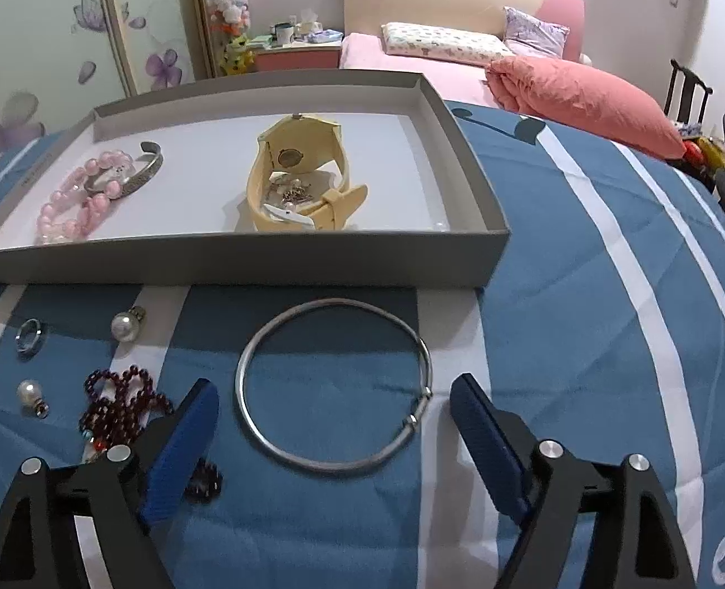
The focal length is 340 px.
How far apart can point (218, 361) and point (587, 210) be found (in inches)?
9.47

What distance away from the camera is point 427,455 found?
0.351 feet

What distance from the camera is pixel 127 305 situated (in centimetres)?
13.6

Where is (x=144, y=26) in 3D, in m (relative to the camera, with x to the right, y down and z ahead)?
(-0.970, -1.239, 0.965)

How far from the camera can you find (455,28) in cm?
146.9

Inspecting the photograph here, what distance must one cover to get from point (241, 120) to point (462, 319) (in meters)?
0.233

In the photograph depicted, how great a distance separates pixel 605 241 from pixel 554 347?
10.3 centimetres

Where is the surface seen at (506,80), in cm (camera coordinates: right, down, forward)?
(54.1, -76.6, 99.2)

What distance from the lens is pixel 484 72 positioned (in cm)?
126.8

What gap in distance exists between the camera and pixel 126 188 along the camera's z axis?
181mm

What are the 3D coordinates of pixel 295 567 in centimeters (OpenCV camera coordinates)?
(-1.9, 8.6, 8.1)

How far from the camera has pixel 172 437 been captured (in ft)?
0.241

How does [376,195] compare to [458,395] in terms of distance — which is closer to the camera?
[458,395]

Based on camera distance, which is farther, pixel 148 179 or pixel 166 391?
pixel 148 179

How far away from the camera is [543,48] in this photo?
1376 millimetres

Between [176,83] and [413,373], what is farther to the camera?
[176,83]

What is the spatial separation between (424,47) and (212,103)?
4.864ft

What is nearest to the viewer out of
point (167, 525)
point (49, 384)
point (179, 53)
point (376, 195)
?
point (167, 525)

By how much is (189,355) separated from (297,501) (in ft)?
0.234

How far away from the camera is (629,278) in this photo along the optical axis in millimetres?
161

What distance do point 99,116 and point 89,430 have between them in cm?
31.5

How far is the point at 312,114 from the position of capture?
24.9 cm

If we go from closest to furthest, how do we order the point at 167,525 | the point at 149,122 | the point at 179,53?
the point at 167,525, the point at 149,122, the point at 179,53
